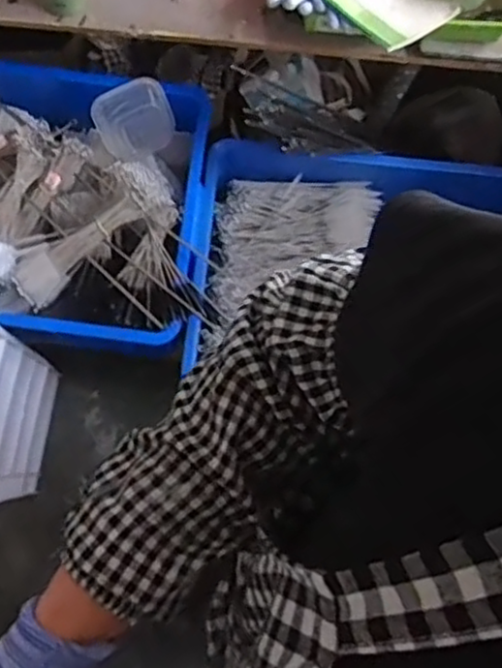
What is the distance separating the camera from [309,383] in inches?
15.52

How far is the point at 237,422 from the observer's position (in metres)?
0.414

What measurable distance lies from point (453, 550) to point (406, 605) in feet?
0.094

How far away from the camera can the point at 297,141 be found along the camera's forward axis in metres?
0.938

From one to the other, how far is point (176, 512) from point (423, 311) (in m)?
0.214

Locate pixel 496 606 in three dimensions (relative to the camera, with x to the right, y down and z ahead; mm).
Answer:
(66, 72, 214)

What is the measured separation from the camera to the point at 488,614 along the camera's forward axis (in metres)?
0.216

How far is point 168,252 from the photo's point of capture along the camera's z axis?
97.9cm

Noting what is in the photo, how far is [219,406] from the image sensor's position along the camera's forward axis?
418mm

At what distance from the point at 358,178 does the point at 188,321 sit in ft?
1.271

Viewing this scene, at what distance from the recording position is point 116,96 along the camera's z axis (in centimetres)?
98.8

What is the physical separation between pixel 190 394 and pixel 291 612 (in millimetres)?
170

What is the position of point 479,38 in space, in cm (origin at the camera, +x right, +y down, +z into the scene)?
(29.4, -38.4, 87.2)

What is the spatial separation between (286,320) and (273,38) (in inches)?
24.99

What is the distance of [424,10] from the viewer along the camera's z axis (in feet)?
2.797

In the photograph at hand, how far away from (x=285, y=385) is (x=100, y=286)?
60.0 centimetres

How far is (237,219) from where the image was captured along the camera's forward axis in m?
1.150

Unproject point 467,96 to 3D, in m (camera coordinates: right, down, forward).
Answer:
(0.408, -0.453, 1.293)
